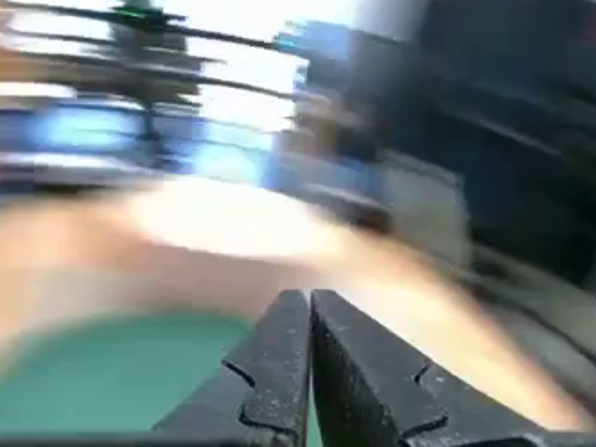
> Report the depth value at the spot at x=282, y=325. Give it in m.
0.088
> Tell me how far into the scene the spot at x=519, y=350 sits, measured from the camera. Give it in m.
0.583
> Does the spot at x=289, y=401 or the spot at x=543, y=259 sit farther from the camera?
spot at x=543, y=259
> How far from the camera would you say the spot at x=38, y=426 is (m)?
0.328
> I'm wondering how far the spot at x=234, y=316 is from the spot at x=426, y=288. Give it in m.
0.322
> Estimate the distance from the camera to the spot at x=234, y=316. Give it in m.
0.429
